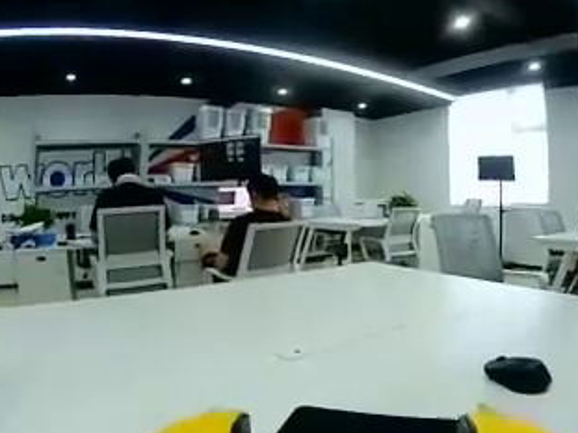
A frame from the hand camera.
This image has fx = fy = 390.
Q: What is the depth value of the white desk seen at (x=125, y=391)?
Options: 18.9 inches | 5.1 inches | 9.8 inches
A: 18.9 inches
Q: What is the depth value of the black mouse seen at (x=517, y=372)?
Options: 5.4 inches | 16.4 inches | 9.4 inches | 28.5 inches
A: 16.4 inches
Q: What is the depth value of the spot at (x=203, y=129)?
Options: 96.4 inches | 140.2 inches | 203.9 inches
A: 203.9 inches
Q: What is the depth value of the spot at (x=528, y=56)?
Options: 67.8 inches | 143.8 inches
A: 143.8 inches
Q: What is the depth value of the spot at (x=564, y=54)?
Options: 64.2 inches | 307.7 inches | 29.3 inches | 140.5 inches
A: 140.5 inches
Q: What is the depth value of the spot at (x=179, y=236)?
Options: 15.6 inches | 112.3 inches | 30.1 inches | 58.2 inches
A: 112.3 inches
